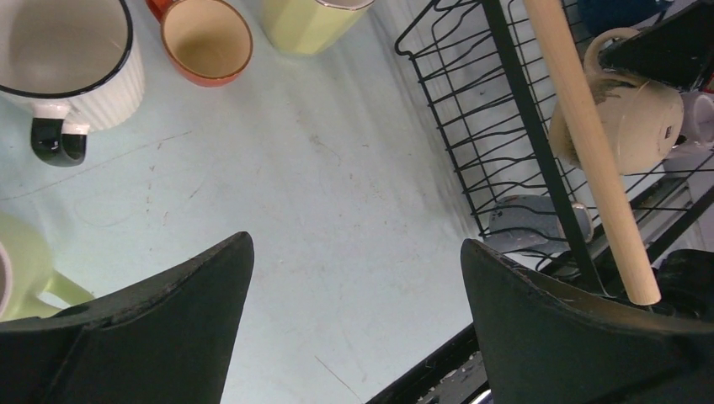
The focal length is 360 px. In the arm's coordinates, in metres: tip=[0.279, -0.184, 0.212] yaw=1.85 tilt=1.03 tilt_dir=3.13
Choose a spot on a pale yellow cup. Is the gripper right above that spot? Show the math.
Pale yellow cup: pixel (306, 24)
Spot straight below the gripper: (262, 240)
Error right in the picture ≈ 0.014 m
Error up in the picture ≈ 0.166 m
Picture right, in the arm's axes = (cos(yaw), sin(yaw)) = (cos(1.85), sin(1.85)) = (-0.276, 0.961)
Picture up, in the arm's axes = (-sin(yaw), cos(yaw)) = (-0.961, -0.276)
Move = error right × picture right + error up × picture up = 0.014 × (-0.276, 0.961) + 0.166 × (-0.961, -0.276) = (-0.163, -0.032) m
New position = tip + move = (0.279, -0.184) + (-0.163, -0.032) = (0.116, -0.216) m
Distance to move = √((-0.163)² + (-0.032)²) = 0.166 m
Lined up (within 0.02 m)? 0.166 ≥ 0.02, so no
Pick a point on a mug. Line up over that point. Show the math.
Mug: pixel (70, 66)
Spot straight below the gripper: (262, 240)
Error right in the picture ≈ -0.147 m
Error up in the picture ≈ 0.132 m
Picture right, in the arm's axes = (cos(yaw), sin(yaw)) = (cos(1.85), sin(1.85)) = (-0.276, 0.961)
Picture up, in the arm's axes = (-sin(yaw), cos(yaw)) = (-0.961, -0.276)
Move = error right × picture right + error up × picture up = -0.147 × (-0.276, 0.961) + 0.132 × (-0.961, -0.276) = (-0.086, -0.178) m
New position = tip + move = (0.279, -0.184) + (-0.086, -0.178) = (0.193, -0.362) m
Distance to move = √((-0.086)² + (-0.178)²) = 0.198 m
Already lined up (within 0.02 m)? 0.198 ≥ 0.02, so no
